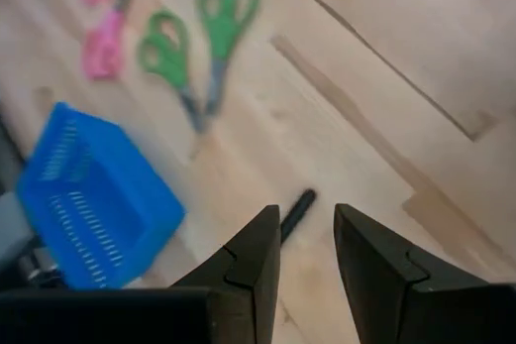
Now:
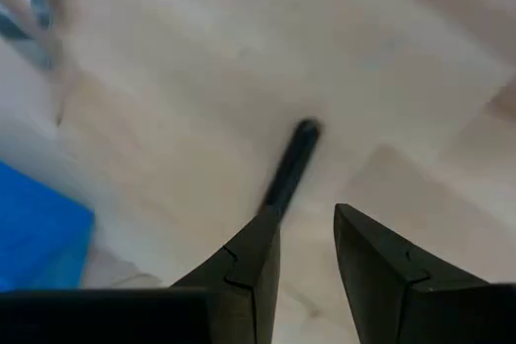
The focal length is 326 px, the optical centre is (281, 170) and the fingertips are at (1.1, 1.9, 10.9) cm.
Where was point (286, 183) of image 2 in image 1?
[290, 218]
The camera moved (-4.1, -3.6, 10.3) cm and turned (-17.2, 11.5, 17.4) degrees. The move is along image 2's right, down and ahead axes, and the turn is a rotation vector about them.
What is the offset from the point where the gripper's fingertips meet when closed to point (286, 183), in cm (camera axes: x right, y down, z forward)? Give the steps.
Same point in image 1: (290, 218)
Lens distortion: small
Corrected for the turn = (290, 218) rotated by (17.2, -11.5, -17.4) degrees = (224, 126)
Parallax in x = 224 − 286 = -62 px
Pixels from centre = 224 − 281 = -57 px
Depth = (focal length × move right − pixels from centre × move ahead) ÷ parallax = (326 × (-4.1) − (-57) × 10.3) ÷ (-62) = (-1336.6 − (-587.1)) ÷ (-62) = -749.5 ÷ (-62) = 12.1 cm
Right of the camera = (x − centre x) × depth ÷ focal length = (286 − 281) × 12.1 ÷ 326 = 0.2 cm
Down from the camera = (y − centre y) × depth ÷ focal length = (183 − 170) × 12.1 ÷ 326 = 0.5 cm
Offset = (right, down, depth) − fingertips = (0.2, 0.5, 12.1) − (1.1, 1.9, 10.9) = (-0.9, -1.4, 1.2) cm
If I closed now, would that point be between the fingertips? no
